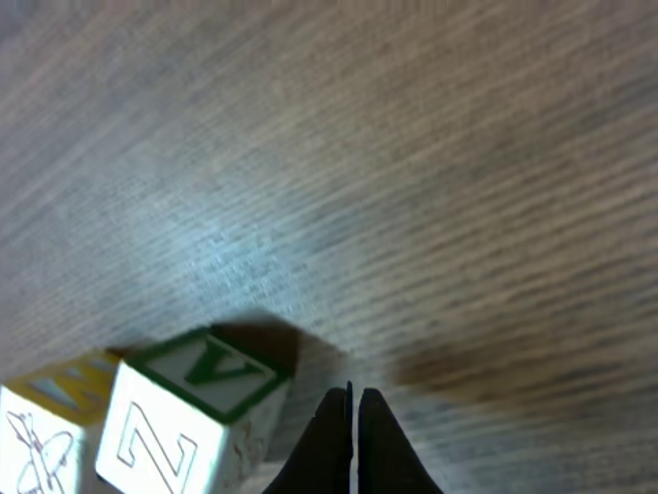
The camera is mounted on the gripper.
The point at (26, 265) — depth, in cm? 15.4 centimeters
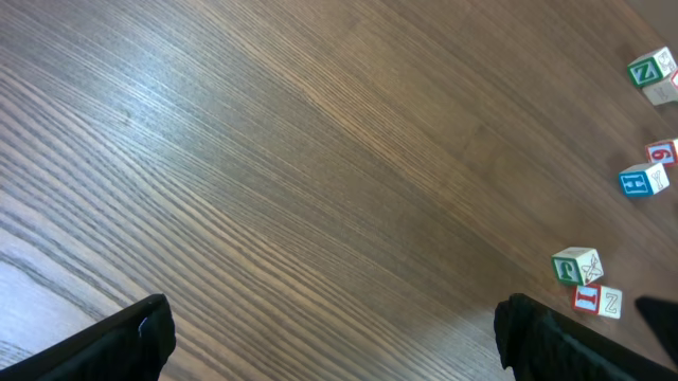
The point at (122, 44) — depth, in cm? 27.0 centimeters
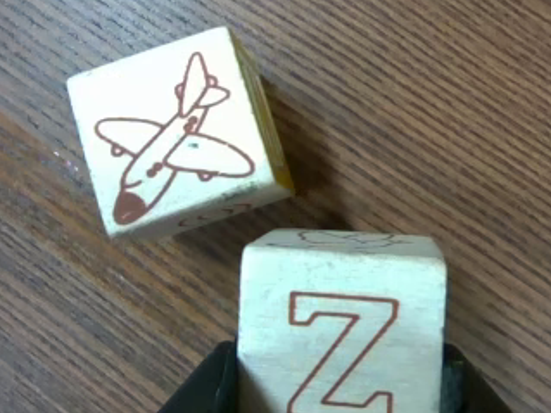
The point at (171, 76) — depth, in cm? 9.8 centimeters
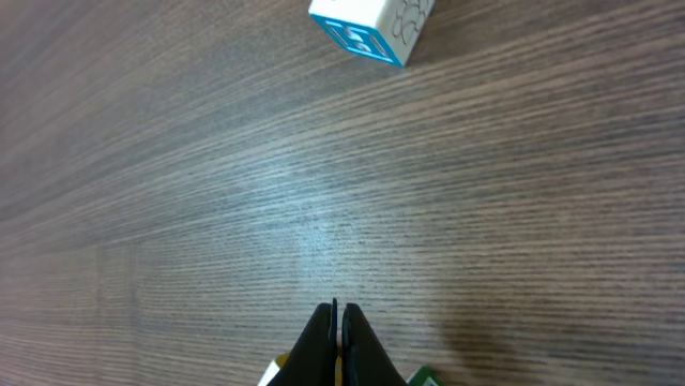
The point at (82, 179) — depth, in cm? 24.8 centimeters
